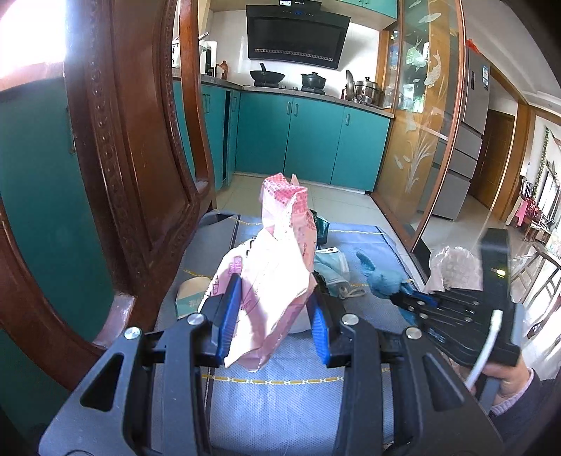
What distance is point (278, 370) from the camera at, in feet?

0.7

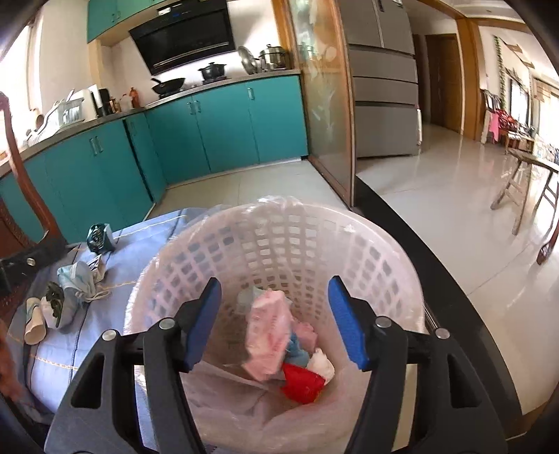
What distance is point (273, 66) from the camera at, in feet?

5.1

